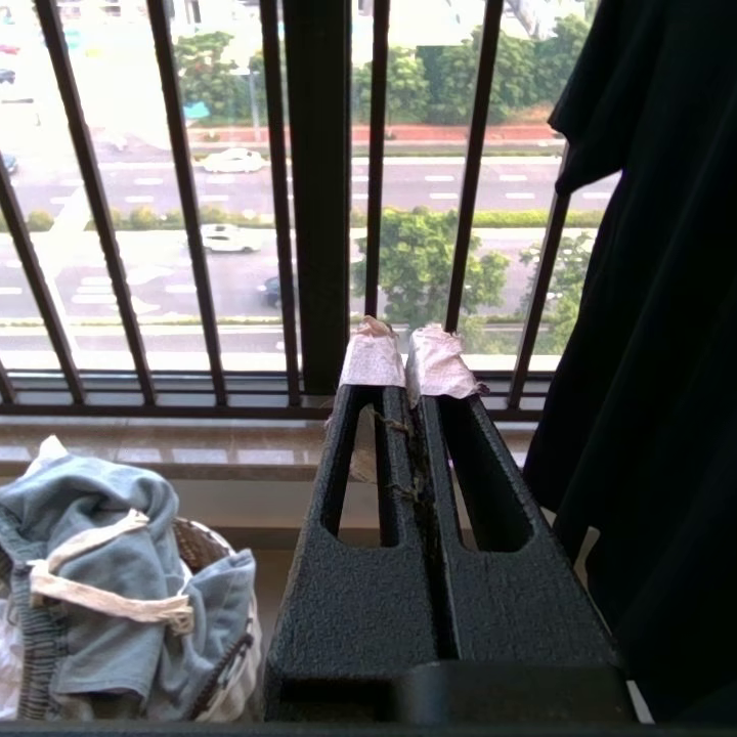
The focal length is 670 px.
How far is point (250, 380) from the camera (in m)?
1.21
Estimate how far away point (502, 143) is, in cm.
86.3
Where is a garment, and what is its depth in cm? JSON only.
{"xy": [72, 523], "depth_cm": 84.8}
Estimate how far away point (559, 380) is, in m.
0.64
